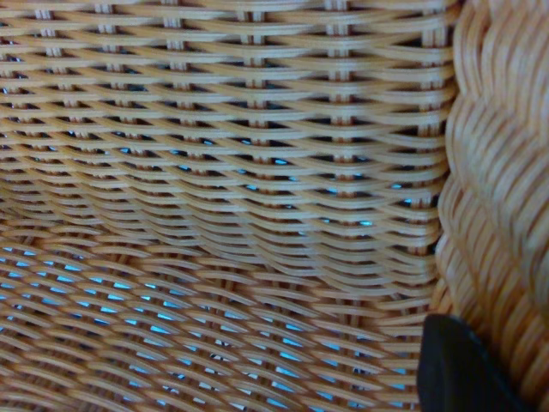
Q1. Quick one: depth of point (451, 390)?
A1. 9.1 cm

